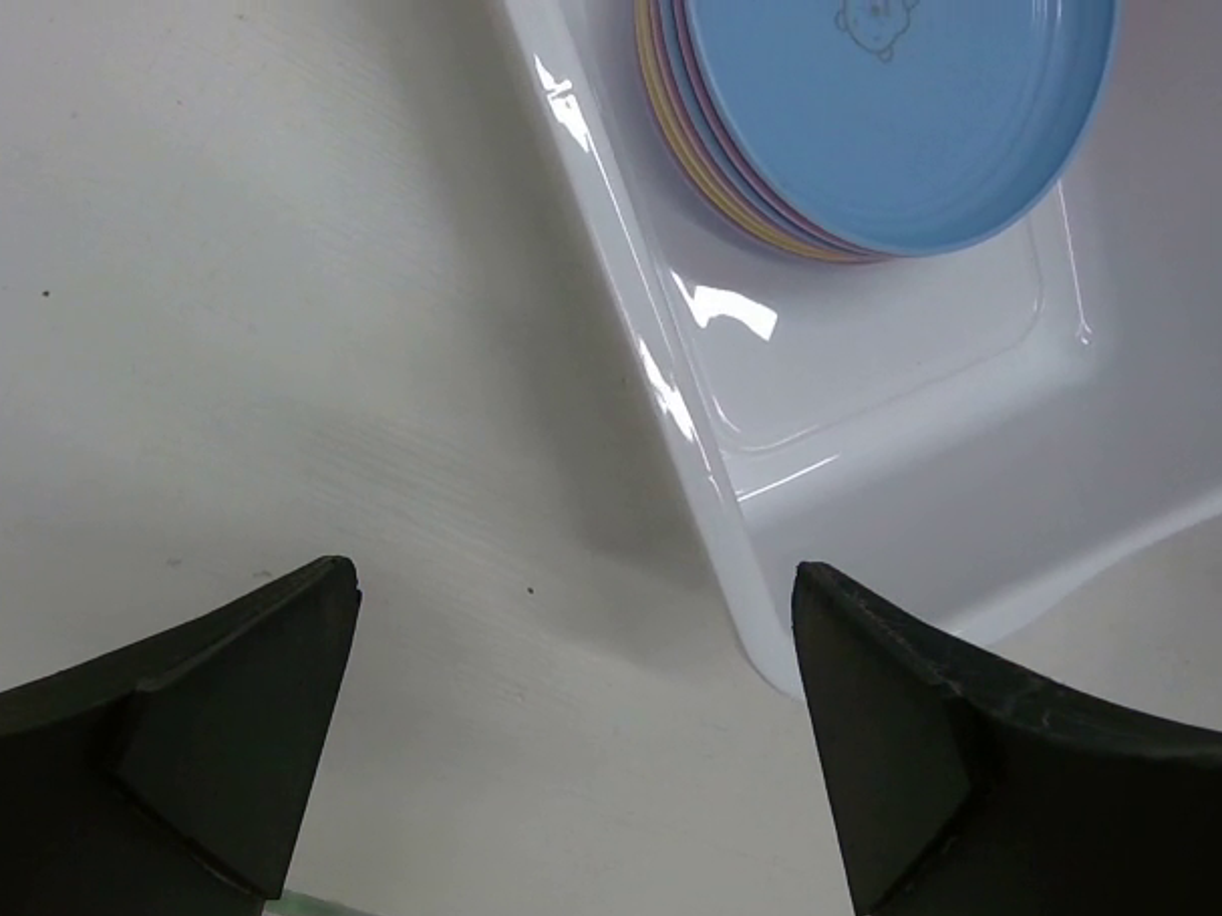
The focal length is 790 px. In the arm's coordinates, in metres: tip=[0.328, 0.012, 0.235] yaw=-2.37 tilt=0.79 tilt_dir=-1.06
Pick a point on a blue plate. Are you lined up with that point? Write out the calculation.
Blue plate: at (896, 103)
Spot straight below the gripper: (471, 465)
Gap right in the picture ~ 0.168 m
Gap up in the picture ~ 0.149 m
Picture right, in the arm's axes = (cos(yaw), sin(yaw)) = (cos(-2.37), sin(-2.37)) = (-0.717, -0.697)
Picture up, in the arm's axes = (-sin(yaw), cos(yaw)) = (0.697, -0.717)
Move = gap right * picture right + gap up * picture up = 0.168 * (-0.717, -0.697) + 0.149 * (0.697, -0.717) = (-0.017, -0.224) m
Goal = tip + move = (0.328, 0.012) + (-0.017, -0.224) = (0.311, -0.212) m
Length of the move = sqrt((-0.017)**2 + (-0.224)**2) = 0.225 m
Lined up (within 0.02 m)? 0.225 >= 0.02, so no
